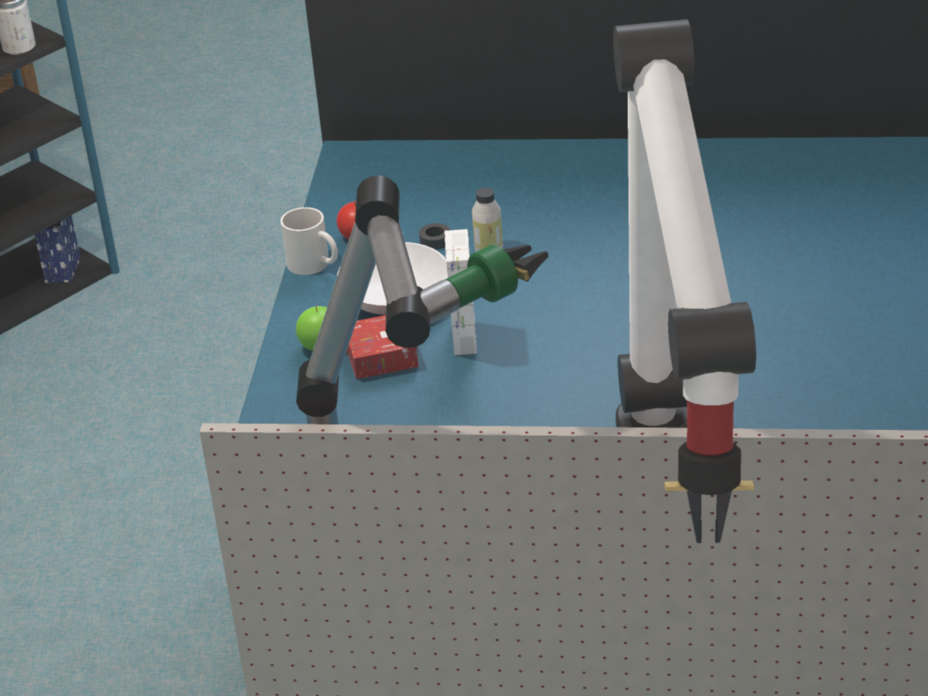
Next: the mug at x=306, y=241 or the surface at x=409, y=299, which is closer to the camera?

the surface at x=409, y=299

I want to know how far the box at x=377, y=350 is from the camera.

327 cm

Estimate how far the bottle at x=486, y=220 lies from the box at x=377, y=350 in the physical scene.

35 cm

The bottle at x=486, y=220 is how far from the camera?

349 cm

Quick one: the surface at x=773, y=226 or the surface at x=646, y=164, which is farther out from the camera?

the surface at x=773, y=226

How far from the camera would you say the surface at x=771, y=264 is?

346 cm

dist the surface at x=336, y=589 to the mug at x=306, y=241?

63 cm

